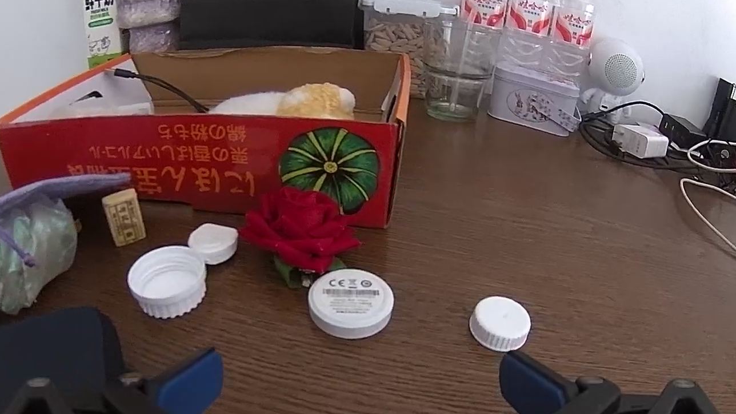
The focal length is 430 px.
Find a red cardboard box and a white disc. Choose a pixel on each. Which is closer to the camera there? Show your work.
Red cardboard box: pixel (190, 159), depth ≈ 24.8 cm
White disc: pixel (350, 300), depth ≈ 20.3 cm
Comparison: 20.3 < 24.8
Answer: white disc
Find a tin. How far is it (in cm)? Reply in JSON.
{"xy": [532, 100], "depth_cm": 45.3}
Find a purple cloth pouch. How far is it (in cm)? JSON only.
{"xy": [16, 200], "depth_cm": 16.3}
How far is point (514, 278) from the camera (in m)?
0.24
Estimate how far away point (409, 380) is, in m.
0.18
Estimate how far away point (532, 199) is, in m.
0.32
